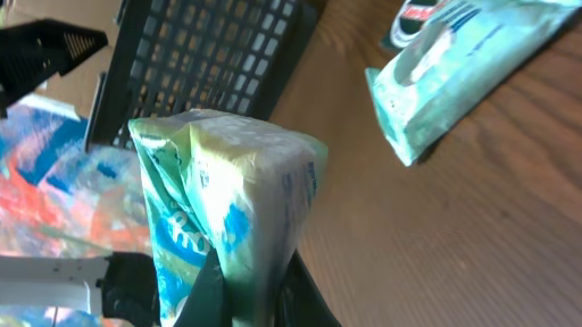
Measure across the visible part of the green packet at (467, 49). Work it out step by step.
Actual span ≈ 5.6 cm
Edge pixels: (434, 13), (498, 83)
Apparent span = √((498 − 434)² + (83 − 13)²) = 95 px
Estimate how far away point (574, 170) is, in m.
0.162
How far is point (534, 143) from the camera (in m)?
0.183
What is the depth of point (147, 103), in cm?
59.9
